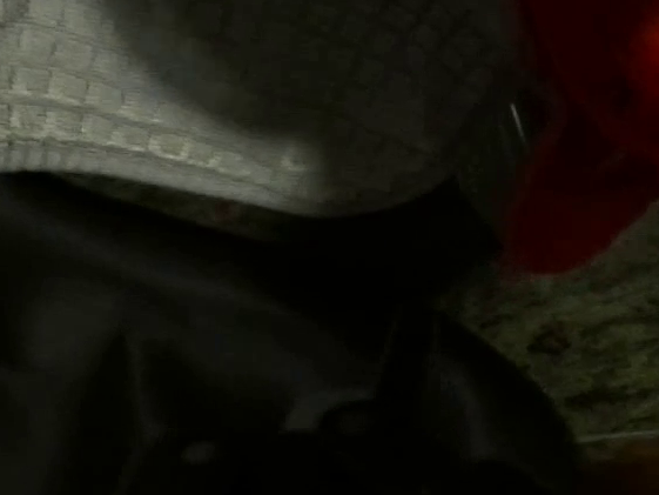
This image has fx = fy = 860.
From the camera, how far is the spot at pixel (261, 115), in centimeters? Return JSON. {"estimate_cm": 31.9}
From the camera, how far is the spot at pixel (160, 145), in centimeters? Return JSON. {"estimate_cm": 32.8}
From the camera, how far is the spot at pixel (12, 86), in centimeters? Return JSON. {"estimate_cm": 30.7}
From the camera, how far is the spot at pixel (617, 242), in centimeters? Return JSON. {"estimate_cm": 37.2}
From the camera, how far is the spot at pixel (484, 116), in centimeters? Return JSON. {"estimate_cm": 30.8}
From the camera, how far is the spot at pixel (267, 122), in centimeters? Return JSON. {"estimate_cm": 32.1}
